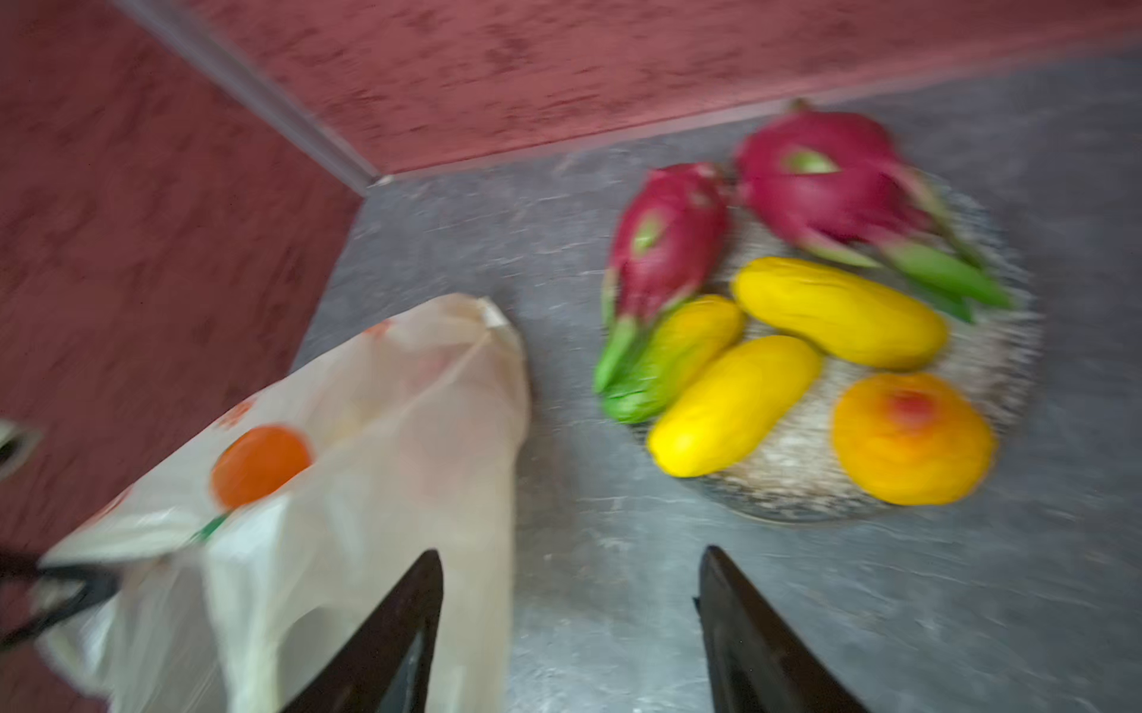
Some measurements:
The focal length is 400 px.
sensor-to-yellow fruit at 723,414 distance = 10 in
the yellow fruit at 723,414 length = 5 in
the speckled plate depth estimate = 11 in
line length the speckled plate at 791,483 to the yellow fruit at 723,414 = 3 in
